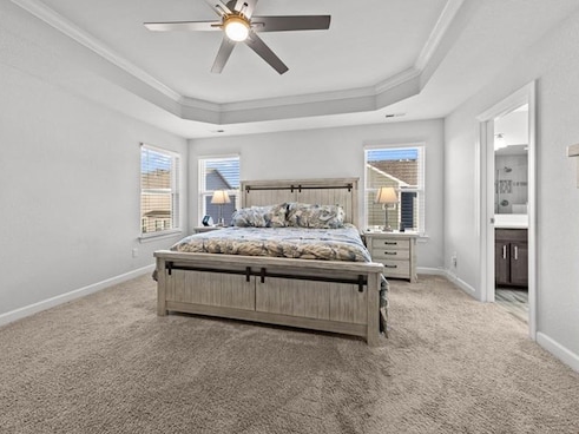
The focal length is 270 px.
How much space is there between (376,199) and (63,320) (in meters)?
4.06

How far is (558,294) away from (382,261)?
6.73 feet

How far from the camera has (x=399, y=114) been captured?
4.00 m

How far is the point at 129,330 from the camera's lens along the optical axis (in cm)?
241

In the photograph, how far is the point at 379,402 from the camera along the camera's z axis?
163 cm

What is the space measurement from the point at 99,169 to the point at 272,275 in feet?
9.11

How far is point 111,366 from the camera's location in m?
1.90

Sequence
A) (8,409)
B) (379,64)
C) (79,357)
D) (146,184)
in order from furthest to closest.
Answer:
(146,184)
(379,64)
(79,357)
(8,409)

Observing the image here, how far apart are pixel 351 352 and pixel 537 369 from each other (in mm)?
1199

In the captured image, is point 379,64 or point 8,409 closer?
point 8,409

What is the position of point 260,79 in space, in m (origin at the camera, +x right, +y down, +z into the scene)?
(-0.39, -1.80, 3.47)

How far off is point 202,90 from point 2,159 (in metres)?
2.33

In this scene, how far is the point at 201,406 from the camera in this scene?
1.56m

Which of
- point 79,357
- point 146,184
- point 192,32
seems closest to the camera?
point 79,357

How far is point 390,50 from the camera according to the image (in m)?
2.83

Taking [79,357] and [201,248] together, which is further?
[201,248]

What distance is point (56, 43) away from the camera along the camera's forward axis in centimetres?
222

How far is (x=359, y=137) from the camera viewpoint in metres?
4.53

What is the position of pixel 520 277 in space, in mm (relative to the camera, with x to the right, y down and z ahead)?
(2949, 762, 3715)

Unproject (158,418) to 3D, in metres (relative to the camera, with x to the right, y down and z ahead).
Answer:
(-0.70, 1.05, 1.47)

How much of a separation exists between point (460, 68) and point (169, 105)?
3.52m

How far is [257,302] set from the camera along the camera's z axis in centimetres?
250
